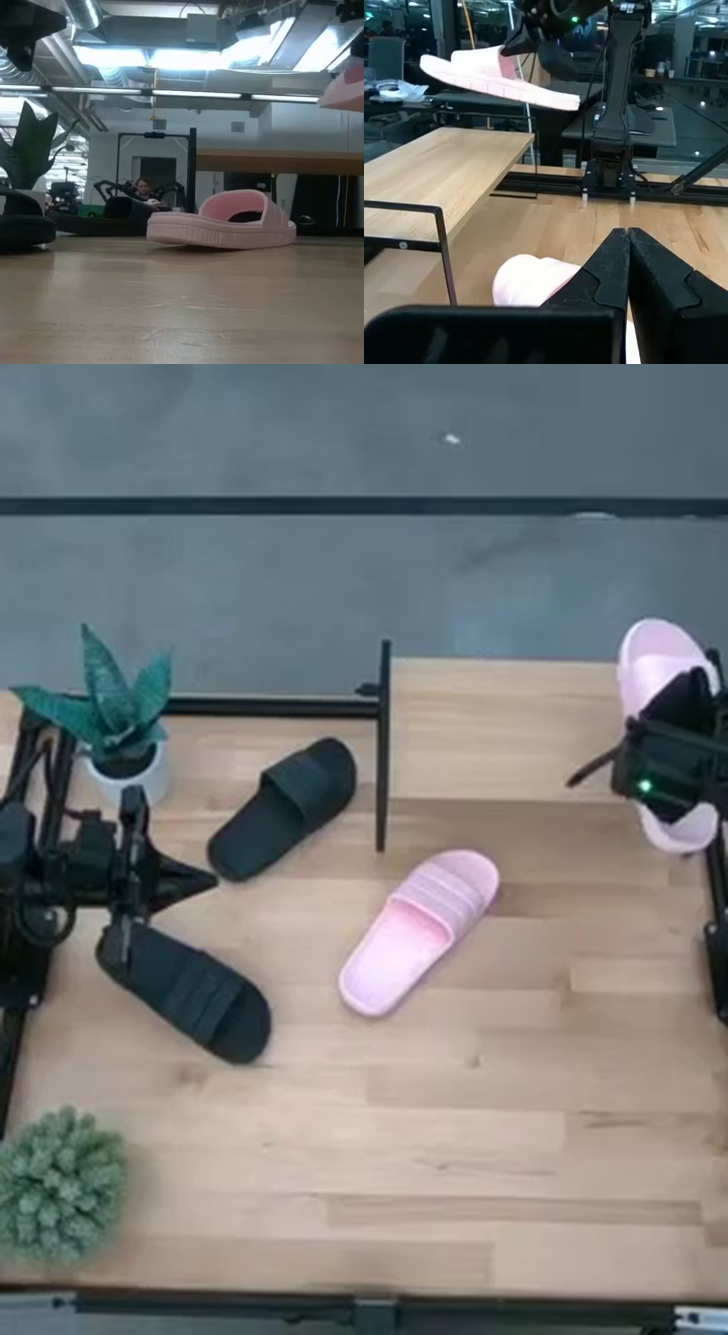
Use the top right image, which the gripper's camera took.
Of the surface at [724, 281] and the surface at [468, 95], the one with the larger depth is the surface at [468, 95].
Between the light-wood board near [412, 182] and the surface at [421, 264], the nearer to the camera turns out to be the light-wood board near [412, 182].
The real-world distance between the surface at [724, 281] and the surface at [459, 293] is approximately 385 mm.
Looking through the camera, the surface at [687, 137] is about 3185 mm away.
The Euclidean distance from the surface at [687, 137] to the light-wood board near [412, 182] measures 3216 mm.
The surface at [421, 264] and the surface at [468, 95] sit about 731 mm from each other.
